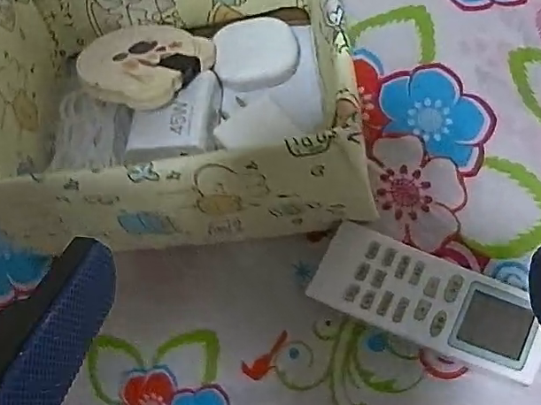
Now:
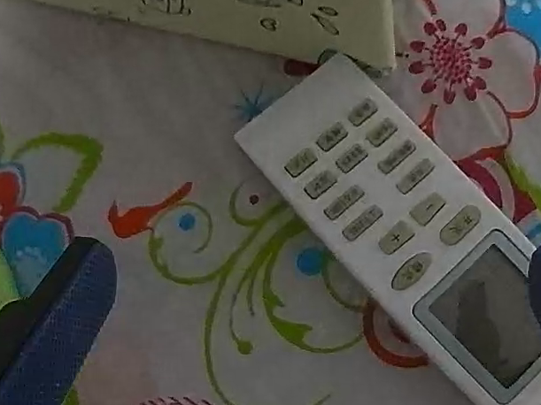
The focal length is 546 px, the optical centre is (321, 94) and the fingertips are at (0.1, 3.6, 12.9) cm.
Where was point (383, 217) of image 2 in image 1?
[410, 301]
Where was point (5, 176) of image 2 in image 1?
[155, 376]
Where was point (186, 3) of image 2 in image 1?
[242, 227]
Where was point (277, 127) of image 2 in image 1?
[328, 278]
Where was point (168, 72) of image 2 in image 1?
[235, 268]
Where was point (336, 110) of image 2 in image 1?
[358, 255]
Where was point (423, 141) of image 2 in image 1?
[411, 251]
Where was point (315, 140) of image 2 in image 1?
[354, 276]
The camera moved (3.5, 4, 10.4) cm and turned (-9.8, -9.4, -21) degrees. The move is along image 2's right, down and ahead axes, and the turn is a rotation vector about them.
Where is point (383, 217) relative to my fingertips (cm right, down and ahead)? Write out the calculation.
Match in image 1: (410, 301)
Lens distortion: large, but it has little effect on this depth
Without the rotation = (410, 301) rotated by (9.8, 9.4, 21) degrees = (433, 239)
Disparity in x = 433 - 383 = 50 px
Pixels from centre = 433 - 321 = 112 px
Depth = (focal length · move right - pixels from centre · move ahead) / disparity = (546 · 3.5 - 112 · 10.4) / 50 = (1911 - 1164.8) / 50 = 746.2 / 50 = 14.9 cm
Right of the camera = (x - centre x) · depth / focal length = (383 - 321) · 14.9 / 546 = 1.7 cm
Down from the camera = (y - centre y) · depth / focal length = (217 - 94) · 14.9 / 546 = 3.4 cm
Offset = (right, down, depth) - fingertips = (1.7, 3.4, 14.9) - (0.1, 3.6, 12.9) = (1.6, -0.2, 2.0) cm
Is that point where the fingertips would close? no
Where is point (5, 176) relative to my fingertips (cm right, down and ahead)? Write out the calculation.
Match in image 1: (155, 376)
Lens distortion: large, but it has little effect on this depth
Without the rotation = (155, 376) rotated by (9.8, 9.4, 21) degrees = (190, 205)
Disparity in x = 190 - 5 = 185 px
Pixels from centre = 190 - 321 = -131 px
Depth = (focal length · move right - pixels from centre · move ahead) / disparity = (546 · 3.5 - (-131) · 10.4) / 185 = (1911 - (-1362.4)) / 185 = 3273.4 / 185 = 17.7 cm
Right of the camera ≈ -11.7 cm
Down from the camera ≈ 3.1 cm
Offset = (right, down, depth) - fingertips = (-11.7, 3.1, 17.7) - (0.1, 3.6, 12.9) = (-11.8, -0.5, 4.8) cm
Is that point where the fingertips would close? no
